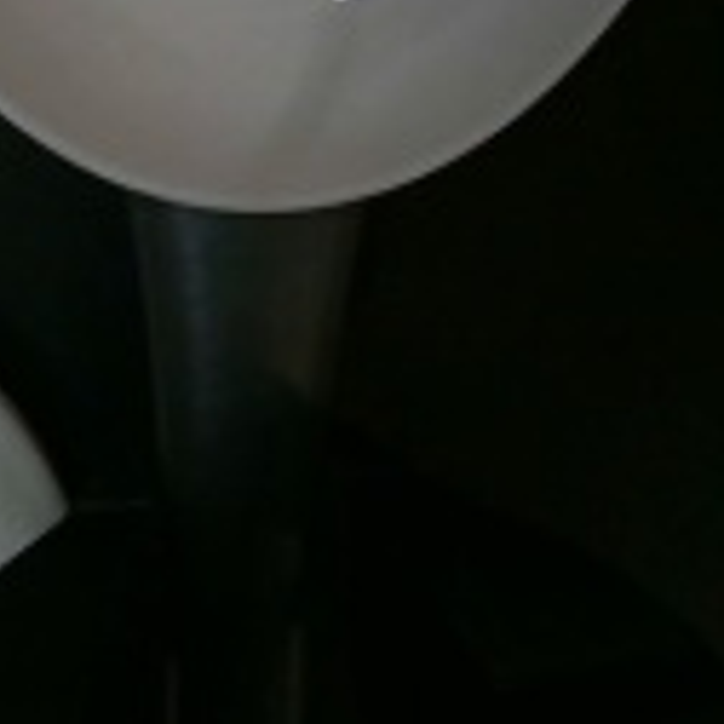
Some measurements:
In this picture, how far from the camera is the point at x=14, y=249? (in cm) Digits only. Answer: 13.5
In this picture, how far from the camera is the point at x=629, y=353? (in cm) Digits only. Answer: 16.2
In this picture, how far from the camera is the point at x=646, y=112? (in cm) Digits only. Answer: 14.8
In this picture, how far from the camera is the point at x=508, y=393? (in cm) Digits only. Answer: 16.0
